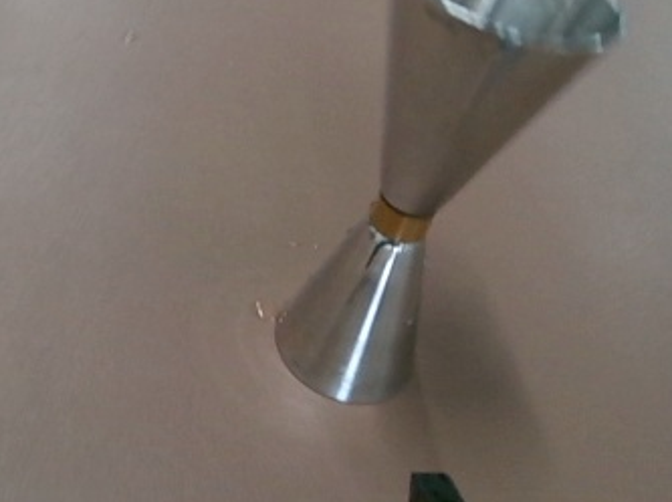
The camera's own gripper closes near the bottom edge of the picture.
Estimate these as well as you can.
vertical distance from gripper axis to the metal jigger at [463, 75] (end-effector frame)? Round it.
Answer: up 9 cm
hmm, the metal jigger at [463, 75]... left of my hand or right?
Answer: right
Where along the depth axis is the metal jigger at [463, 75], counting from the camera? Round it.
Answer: 16 cm
